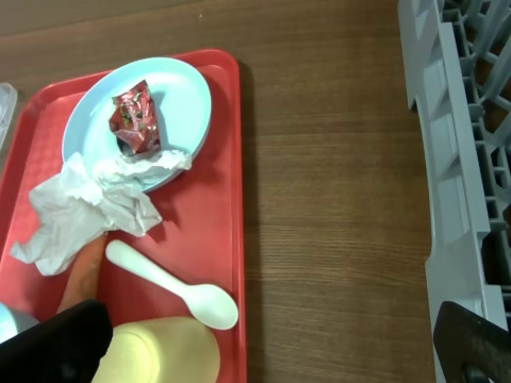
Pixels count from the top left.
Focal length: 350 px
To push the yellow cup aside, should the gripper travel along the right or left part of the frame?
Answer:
left
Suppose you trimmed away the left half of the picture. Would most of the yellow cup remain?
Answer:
no
